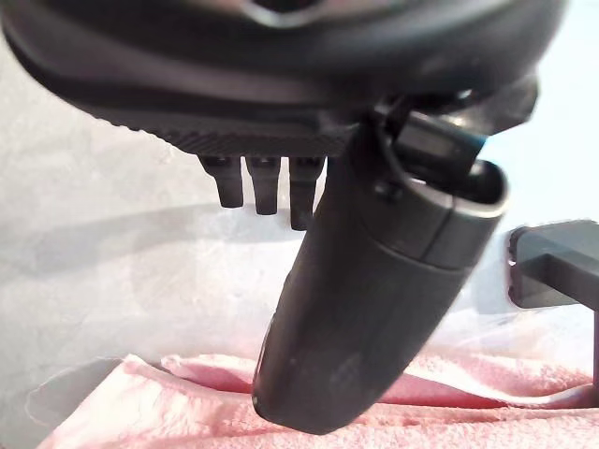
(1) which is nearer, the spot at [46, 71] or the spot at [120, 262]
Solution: spot at [46, 71]
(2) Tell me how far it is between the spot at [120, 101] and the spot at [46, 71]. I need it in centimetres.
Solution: 1.2
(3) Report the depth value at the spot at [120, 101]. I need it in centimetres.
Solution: 5.0
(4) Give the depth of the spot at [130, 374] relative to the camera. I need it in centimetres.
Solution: 21.5
